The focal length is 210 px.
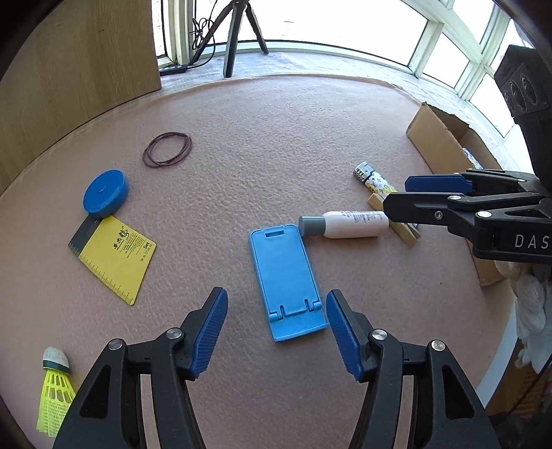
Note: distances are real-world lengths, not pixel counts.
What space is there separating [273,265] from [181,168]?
0.404 ft

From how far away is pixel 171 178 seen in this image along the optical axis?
0.168 meters

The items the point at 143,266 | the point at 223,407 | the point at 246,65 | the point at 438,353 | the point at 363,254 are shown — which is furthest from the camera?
the point at 246,65

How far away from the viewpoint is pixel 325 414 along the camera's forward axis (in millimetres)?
102

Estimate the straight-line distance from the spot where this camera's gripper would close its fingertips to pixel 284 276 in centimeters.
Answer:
1.2

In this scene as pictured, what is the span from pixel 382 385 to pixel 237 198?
155 mm

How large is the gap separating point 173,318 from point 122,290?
4.6 cm

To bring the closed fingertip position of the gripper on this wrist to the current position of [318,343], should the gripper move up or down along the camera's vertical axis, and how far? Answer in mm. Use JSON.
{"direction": "down", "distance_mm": 36}

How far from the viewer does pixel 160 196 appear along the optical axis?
15.9 cm

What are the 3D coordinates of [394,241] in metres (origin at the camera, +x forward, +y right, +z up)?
(0.168, 0.104, -0.005)

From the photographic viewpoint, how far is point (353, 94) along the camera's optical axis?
295 mm

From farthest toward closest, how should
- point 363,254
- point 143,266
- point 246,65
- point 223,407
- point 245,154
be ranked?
point 246,65 → point 245,154 → point 363,254 → point 143,266 → point 223,407

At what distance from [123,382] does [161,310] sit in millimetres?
80

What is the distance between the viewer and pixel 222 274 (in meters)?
0.139

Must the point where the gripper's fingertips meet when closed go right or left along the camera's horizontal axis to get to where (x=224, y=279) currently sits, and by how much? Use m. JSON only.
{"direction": "left", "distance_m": 0.035}

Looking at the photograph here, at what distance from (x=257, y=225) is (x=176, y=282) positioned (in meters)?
0.072

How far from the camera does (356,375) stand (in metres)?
0.063

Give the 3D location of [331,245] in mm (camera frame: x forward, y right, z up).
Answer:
(158, 41, -7)

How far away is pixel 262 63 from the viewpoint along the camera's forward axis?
32.6 cm

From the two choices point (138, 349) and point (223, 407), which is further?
point (223, 407)

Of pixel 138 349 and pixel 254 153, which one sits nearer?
pixel 138 349

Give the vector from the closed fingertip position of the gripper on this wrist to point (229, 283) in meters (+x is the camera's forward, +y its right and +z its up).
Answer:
(0.006, -0.032, 0.003)

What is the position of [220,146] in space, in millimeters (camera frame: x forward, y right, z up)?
(192, -56, 88)

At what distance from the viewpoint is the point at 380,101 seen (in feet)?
0.995

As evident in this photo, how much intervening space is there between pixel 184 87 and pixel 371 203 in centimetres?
32.3

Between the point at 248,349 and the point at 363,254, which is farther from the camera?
the point at 363,254

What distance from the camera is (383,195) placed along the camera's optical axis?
0.178 meters
